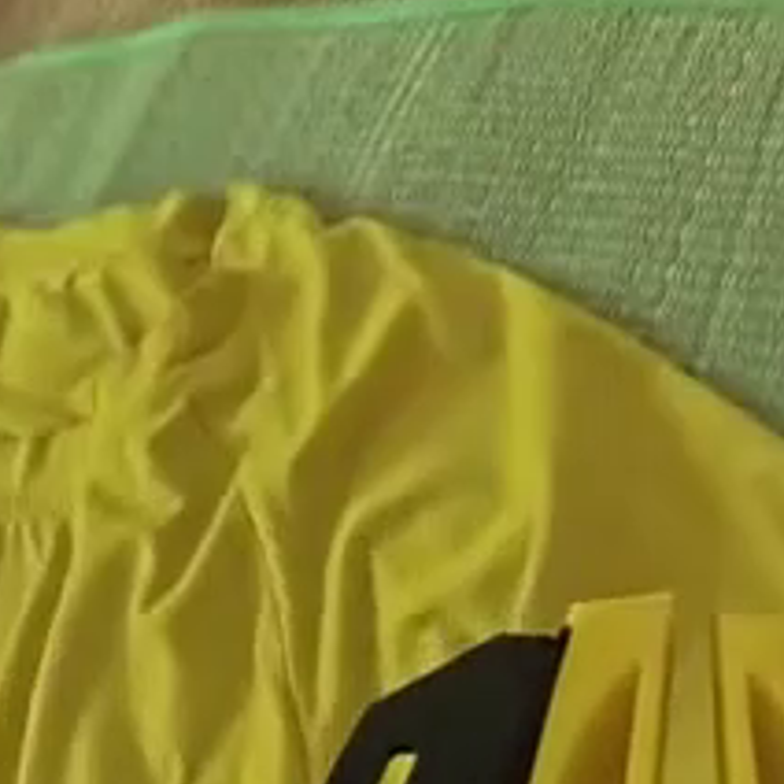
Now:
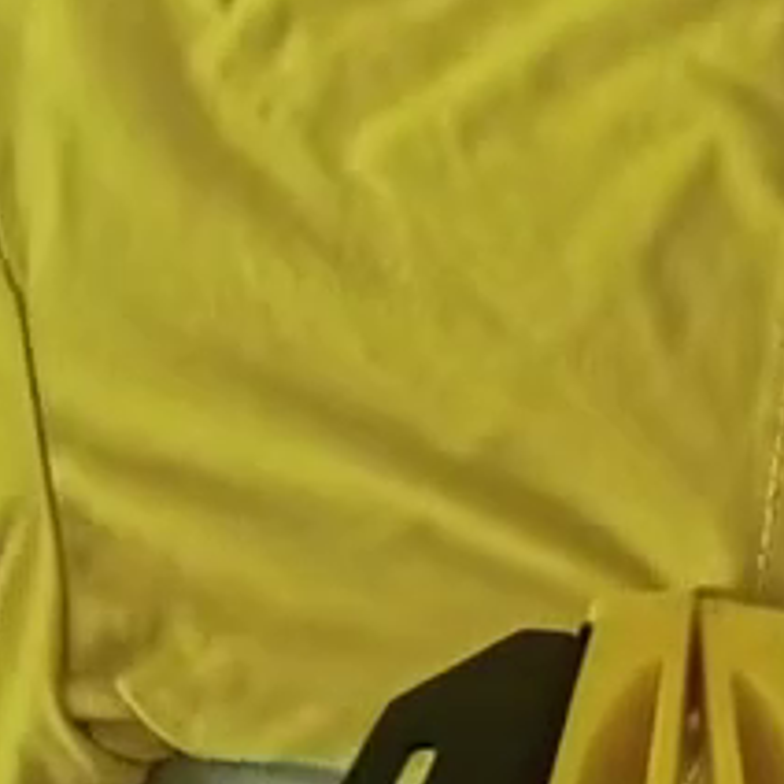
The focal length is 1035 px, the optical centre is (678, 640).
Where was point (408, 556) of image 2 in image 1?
out of view
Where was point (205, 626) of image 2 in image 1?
out of view
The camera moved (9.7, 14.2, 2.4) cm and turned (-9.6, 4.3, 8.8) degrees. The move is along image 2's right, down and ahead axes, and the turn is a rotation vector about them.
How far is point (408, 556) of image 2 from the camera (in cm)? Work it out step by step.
In image 1: out of view, so can't triangulate
Estimated depth ≈ 19.2 cm
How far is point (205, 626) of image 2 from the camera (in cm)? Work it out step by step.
In image 1: out of view, so can't triangulate
Estimated depth ≈ 20.0 cm
